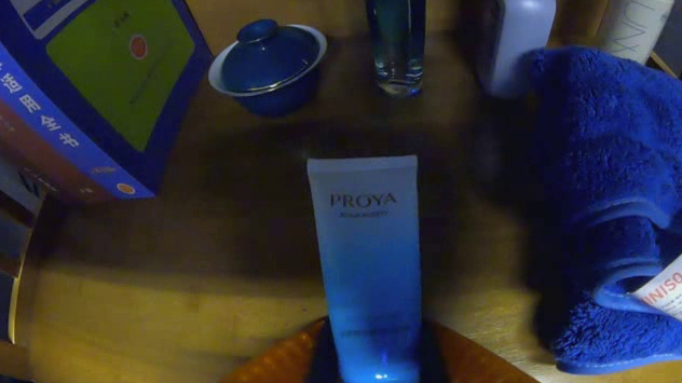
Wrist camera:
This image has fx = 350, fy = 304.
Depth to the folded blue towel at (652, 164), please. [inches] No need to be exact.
3 in.
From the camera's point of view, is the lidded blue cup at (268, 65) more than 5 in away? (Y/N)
Y.
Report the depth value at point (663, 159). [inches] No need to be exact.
4 in.
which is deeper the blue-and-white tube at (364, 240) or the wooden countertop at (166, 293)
The wooden countertop.
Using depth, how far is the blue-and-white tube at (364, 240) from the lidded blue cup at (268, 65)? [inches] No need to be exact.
6 in.
